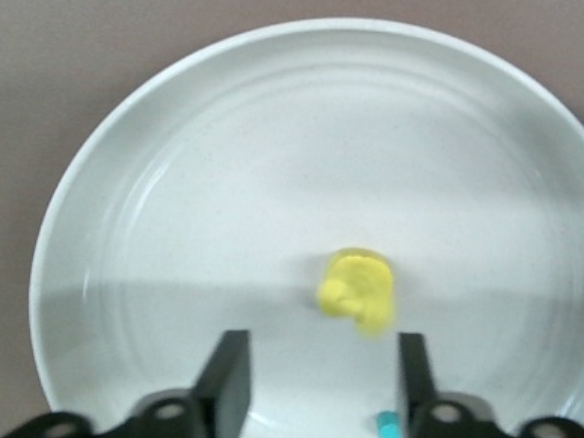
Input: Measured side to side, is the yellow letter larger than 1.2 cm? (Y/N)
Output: Y
